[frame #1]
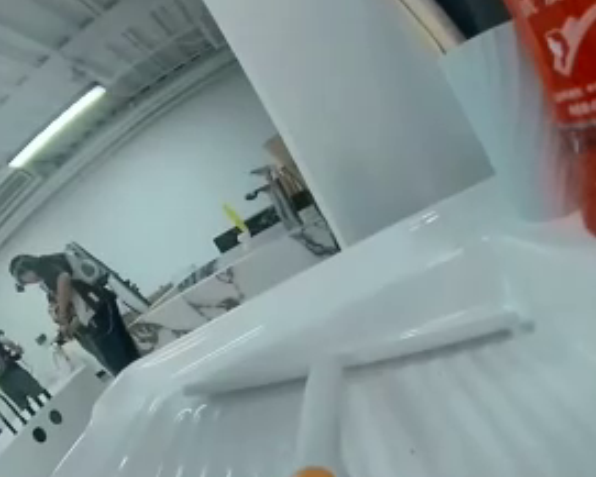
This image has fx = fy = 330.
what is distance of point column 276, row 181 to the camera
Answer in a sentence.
Point column 276, row 181 lies at roughly 789 mm from the camera.
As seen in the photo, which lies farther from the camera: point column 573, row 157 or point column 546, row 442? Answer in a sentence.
From the camera's viewpoint, the farther of point column 573, row 157 and point column 546, row 442 is point column 573, row 157.
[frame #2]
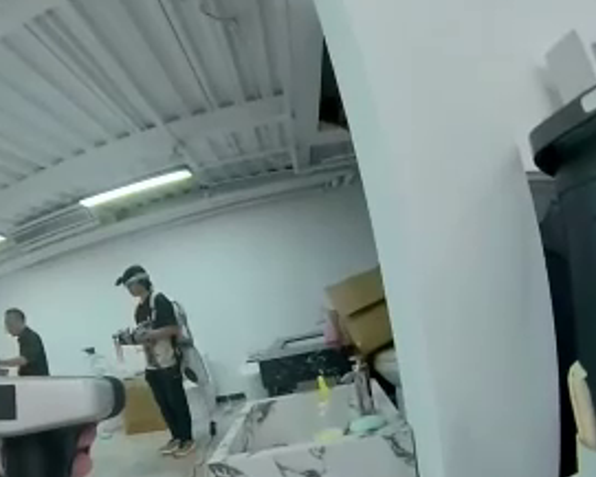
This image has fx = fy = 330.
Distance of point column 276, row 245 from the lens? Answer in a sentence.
Point column 276, row 245 is at a depth of 4018 mm.
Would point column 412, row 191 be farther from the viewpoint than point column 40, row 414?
yes
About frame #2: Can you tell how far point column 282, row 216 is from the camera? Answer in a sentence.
Relative to the camera, point column 282, row 216 sits at a depth of 4090 mm.
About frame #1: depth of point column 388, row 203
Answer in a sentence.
The image puts point column 388, row 203 at a depth of 422 mm.
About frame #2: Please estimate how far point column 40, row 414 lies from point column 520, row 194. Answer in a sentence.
In the real scene, point column 40, row 414 and point column 520, row 194 are separated by 649 mm, point to point.
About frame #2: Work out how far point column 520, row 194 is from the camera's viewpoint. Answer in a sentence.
Judging by eye, point column 520, row 194 is 504 mm from the camera.
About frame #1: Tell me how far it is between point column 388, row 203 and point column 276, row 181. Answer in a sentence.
A string stretched from point column 388, row 203 to point column 276, row 181 would measure 412 mm.
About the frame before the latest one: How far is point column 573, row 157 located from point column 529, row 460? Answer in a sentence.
A string stretched from point column 573, row 157 to point column 529, row 460 would measure 146 mm.
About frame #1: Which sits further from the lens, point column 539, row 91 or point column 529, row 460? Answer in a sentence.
Between point column 529, row 460 and point column 539, row 91, the greater distance from the camera belongs to point column 539, row 91.
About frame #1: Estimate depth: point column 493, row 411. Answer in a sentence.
The image puts point column 493, row 411 at a depth of 134 mm.
